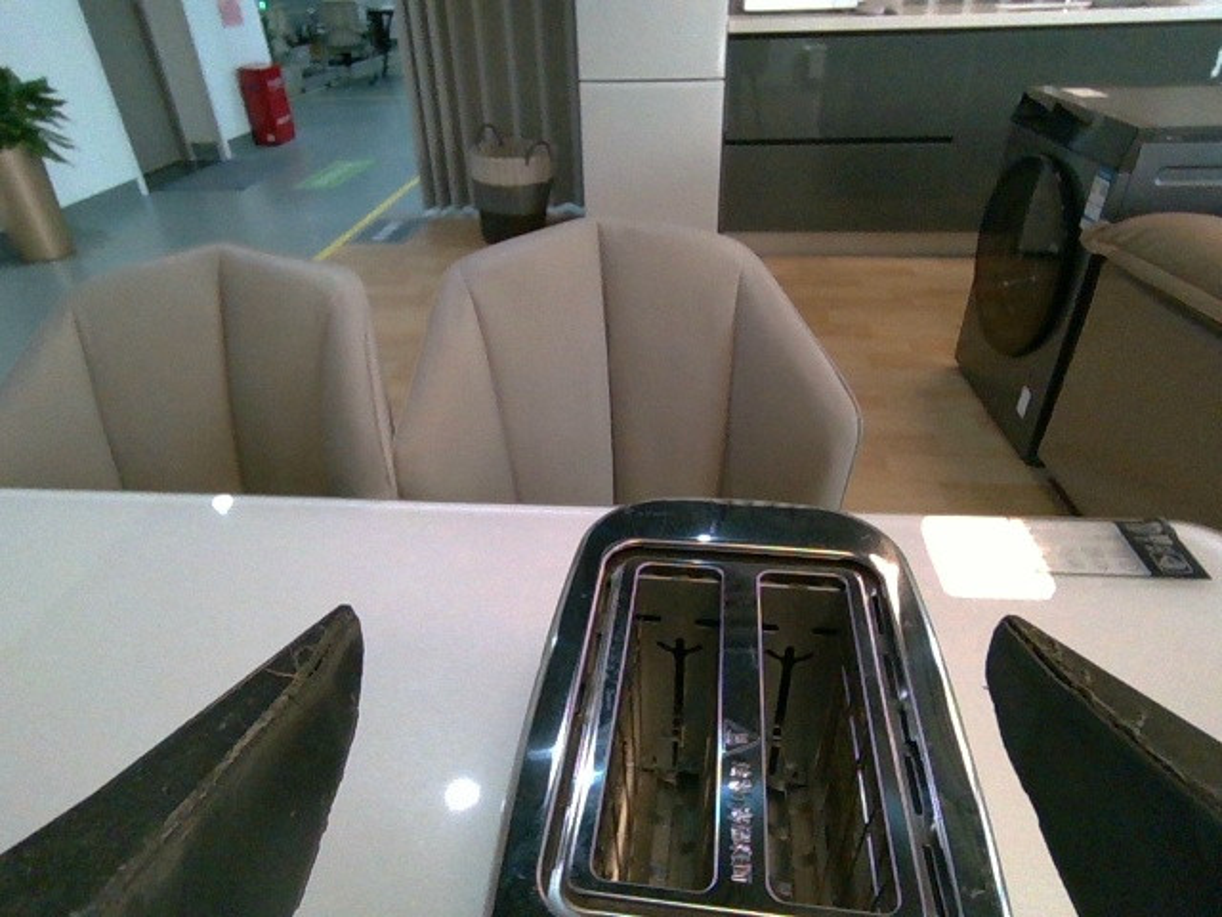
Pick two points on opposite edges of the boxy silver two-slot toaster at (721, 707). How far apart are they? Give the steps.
Physical size ≈ 15.3 cm
Edges: (531, 707), (955, 707)
Size in pixels = 955 − 531 = 424 px
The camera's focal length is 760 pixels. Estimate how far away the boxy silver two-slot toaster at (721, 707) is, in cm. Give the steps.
Distance from the camera = focal length × physical size ÷ size in pixels = 760 × 15.3 ÷ 424 = 27.4 cm
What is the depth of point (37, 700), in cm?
53.4
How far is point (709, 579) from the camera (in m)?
0.34
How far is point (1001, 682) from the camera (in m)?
0.10
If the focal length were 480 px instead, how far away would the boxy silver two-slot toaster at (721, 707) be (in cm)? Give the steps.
Distance from the camera = focal length × physical size ÷ size in pixels = 480 × 15.3 ÷ 424 = 17.3 cm
